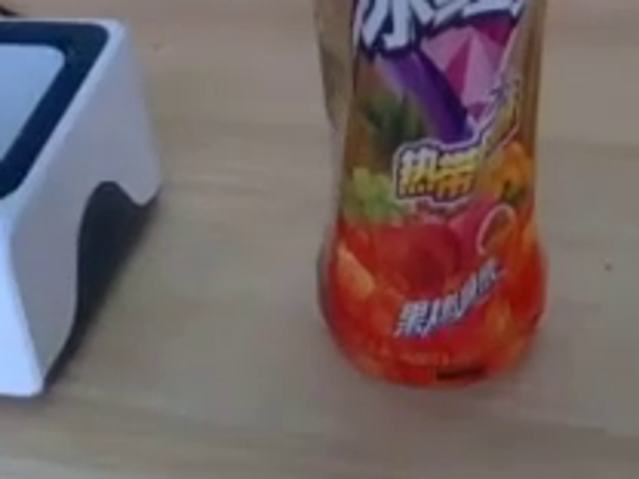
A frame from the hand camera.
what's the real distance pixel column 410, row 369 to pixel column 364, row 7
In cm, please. 10.4 cm
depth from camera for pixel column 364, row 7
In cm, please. 21.4 cm
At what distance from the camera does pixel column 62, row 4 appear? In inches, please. 19.8 in
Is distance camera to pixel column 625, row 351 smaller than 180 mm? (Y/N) N
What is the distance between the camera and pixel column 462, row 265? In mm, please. 250 mm
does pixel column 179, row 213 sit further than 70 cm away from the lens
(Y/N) N
